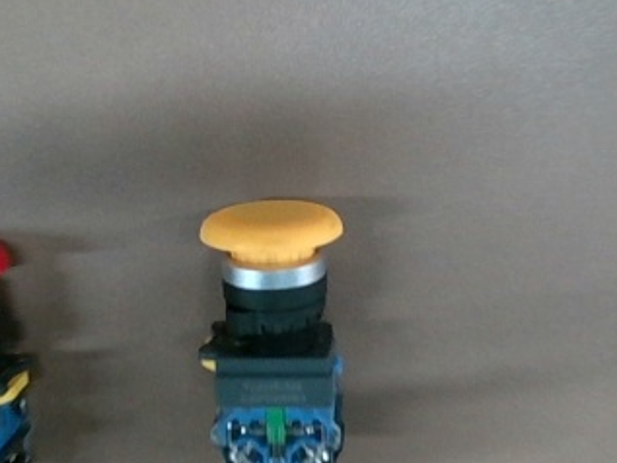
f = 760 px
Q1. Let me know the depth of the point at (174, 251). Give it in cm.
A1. About 23.1 cm

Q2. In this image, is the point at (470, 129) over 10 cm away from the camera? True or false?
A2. True

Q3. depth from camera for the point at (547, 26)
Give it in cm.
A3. About 21.0 cm

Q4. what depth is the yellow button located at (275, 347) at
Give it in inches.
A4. About 8.3 in

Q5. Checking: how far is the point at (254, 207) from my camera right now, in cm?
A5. About 21.8 cm

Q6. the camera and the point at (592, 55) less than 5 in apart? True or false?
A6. False

